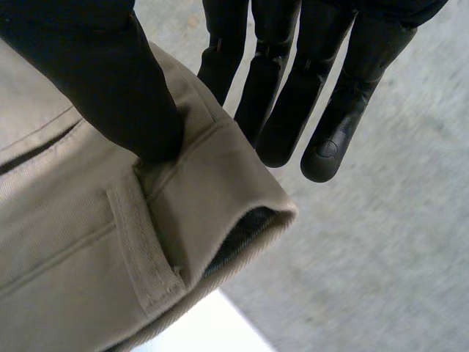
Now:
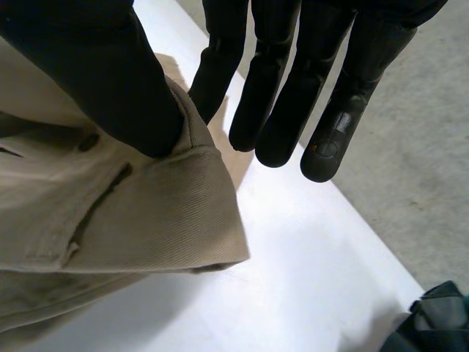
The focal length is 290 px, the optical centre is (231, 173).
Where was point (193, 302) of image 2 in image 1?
out of view
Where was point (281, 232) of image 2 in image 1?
out of view
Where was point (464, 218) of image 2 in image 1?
[355, 331]
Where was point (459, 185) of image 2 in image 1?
[345, 298]
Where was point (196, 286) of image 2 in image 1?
out of view
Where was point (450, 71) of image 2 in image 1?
[319, 191]
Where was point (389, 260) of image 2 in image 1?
out of view
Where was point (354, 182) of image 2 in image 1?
[251, 300]
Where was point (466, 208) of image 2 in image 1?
[355, 321]
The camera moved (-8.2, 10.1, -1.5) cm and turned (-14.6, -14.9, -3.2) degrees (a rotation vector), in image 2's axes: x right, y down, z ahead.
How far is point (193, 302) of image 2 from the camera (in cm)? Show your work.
Match in image 1: out of view, so can't triangulate
Depth by eye ≈ 24.6 cm
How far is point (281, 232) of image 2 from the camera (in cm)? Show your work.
Match in image 1: out of view, so can't triangulate
Depth by eye ≈ 40.0 cm
